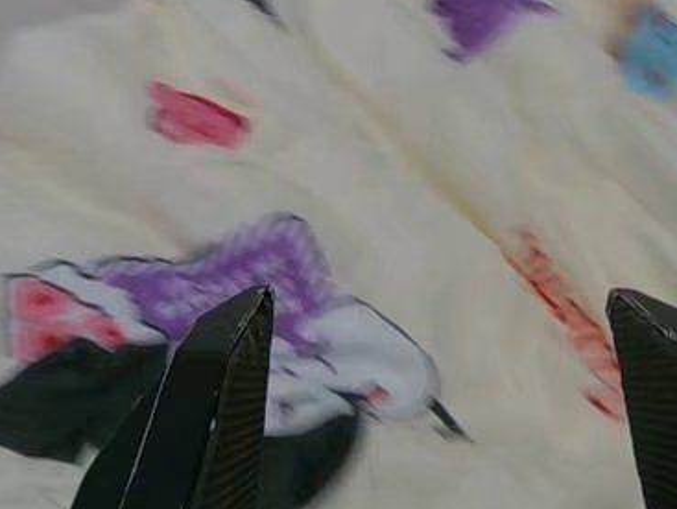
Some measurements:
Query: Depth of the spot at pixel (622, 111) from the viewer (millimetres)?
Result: 484 mm
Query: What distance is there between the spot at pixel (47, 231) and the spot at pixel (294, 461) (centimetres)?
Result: 21.0 cm
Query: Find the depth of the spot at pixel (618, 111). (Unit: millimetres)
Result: 486 mm
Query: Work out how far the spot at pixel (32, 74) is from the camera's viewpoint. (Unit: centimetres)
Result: 53.7 cm
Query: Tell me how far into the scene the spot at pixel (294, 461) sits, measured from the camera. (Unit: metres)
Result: 0.376 m
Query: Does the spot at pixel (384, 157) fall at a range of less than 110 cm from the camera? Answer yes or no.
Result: yes
